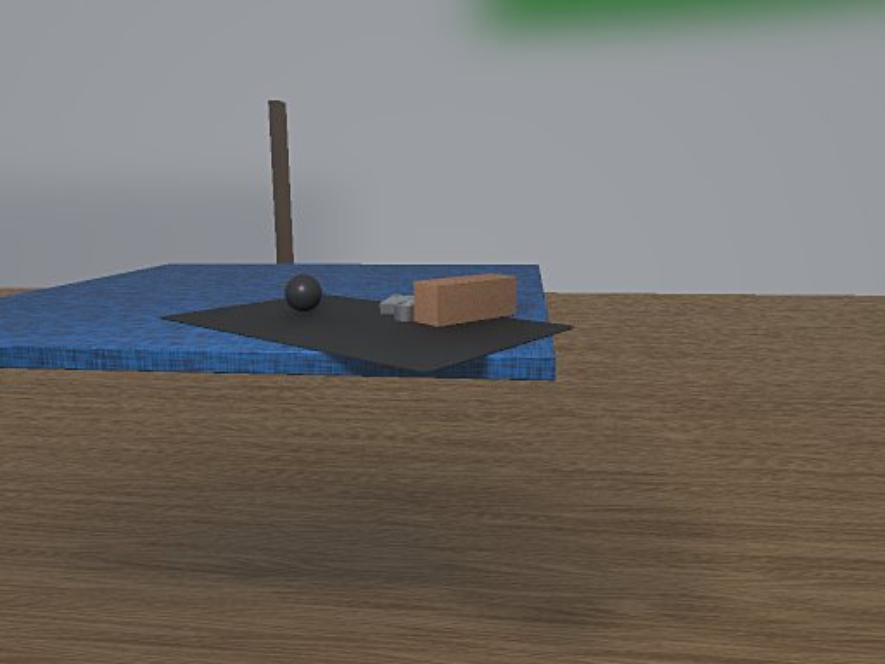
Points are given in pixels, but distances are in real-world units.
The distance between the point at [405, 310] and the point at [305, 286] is 6.6 inches.
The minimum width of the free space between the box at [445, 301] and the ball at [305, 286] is 6.6 inches.
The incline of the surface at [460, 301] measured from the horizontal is 90°.
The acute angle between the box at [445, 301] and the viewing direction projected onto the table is 52°.
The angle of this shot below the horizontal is 11°.
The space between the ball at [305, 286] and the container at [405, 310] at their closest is 5.1 inches.
